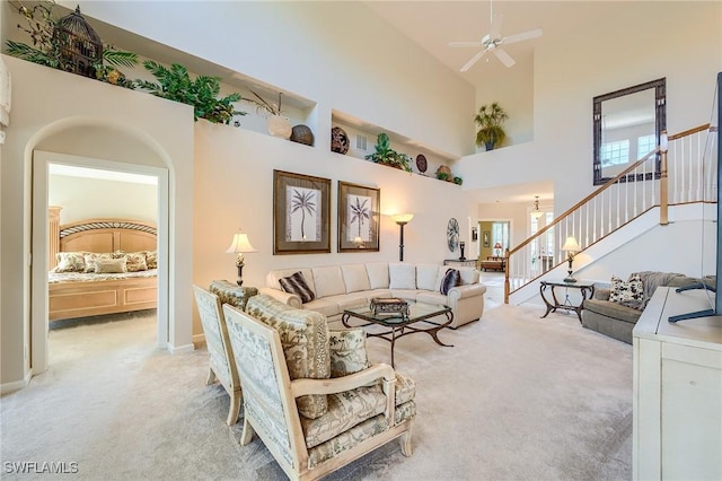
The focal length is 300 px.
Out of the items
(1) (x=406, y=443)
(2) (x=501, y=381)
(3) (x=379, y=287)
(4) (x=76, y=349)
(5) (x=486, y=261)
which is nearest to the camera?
(1) (x=406, y=443)

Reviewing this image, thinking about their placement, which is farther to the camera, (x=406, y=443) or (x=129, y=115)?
(x=129, y=115)

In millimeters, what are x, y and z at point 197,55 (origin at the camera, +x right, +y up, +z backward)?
(-2076, 2349, -3795)

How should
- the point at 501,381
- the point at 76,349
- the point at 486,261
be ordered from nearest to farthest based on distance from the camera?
the point at 501,381 < the point at 76,349 < the point at 486,261

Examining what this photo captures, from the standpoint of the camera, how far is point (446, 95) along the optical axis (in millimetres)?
7691

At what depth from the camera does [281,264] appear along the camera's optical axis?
4551mm

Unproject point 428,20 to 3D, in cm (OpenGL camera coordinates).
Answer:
(138, 452, -614)

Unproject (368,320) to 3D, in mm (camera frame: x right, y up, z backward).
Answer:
(78, -847, -3172)

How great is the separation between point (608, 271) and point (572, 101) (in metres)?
3.77

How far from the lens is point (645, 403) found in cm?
110

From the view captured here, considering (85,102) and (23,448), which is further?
(85,102)

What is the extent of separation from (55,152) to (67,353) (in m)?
2.13

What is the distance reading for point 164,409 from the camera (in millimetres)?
2232

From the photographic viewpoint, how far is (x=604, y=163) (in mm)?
5953

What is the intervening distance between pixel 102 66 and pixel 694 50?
867 centimetres

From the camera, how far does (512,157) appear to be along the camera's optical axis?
23.2 ft

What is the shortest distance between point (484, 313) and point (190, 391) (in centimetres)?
451

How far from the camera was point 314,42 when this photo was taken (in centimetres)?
494

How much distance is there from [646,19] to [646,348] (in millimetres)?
7589

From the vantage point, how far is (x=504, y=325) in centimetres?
450

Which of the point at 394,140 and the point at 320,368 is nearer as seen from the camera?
the point at 320,368

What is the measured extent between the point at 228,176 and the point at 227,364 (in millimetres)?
2697

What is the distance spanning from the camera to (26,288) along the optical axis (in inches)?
101
